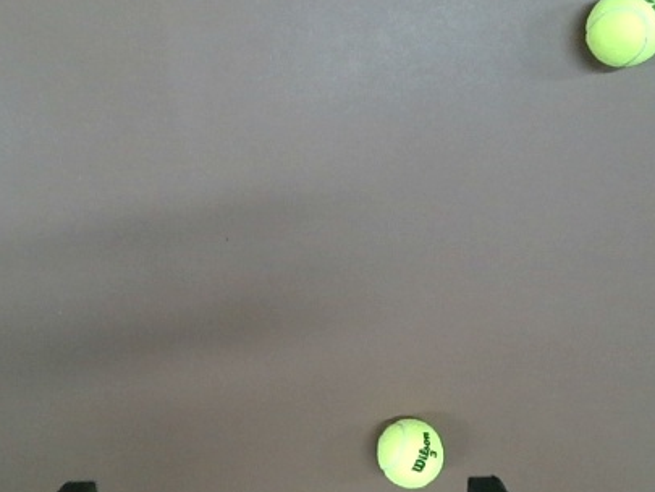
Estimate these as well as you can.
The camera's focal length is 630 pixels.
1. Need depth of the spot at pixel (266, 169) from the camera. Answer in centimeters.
About 60.9 cm.
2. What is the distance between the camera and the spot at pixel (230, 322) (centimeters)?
It's roughly 64.6 cm from the lens.
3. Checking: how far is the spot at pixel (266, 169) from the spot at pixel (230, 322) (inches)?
Roughly 6.4 in.
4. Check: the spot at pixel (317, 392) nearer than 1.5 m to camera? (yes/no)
Yes
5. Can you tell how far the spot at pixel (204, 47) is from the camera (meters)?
It's roughly 0.583 m from the lens.
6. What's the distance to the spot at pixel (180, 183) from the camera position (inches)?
That's 24.1 in.
